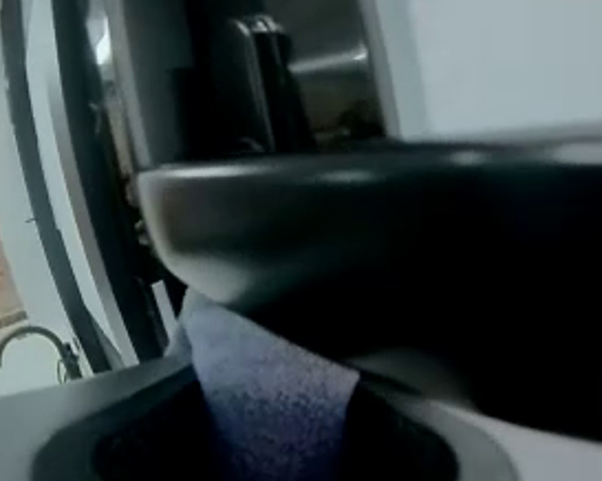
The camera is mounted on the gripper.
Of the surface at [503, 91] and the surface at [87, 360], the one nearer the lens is the surface at [503, 91].
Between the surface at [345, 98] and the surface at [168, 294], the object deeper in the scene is the surface at [168, 294].
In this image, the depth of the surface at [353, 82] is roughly 87mm.
